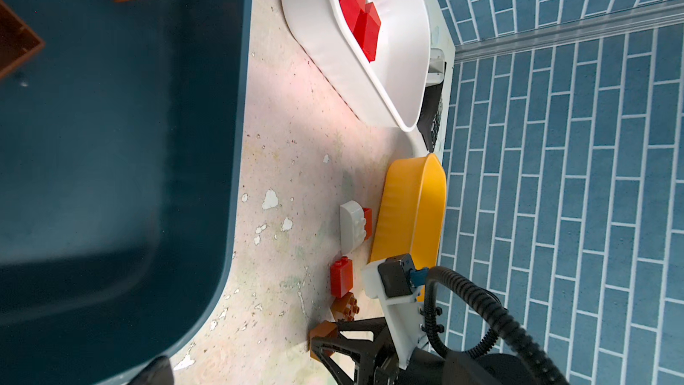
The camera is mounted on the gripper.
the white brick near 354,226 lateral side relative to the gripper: right
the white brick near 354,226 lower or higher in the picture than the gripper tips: higher
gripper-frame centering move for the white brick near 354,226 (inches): right by 2.5, down by 4.3
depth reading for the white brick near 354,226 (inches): 14.7
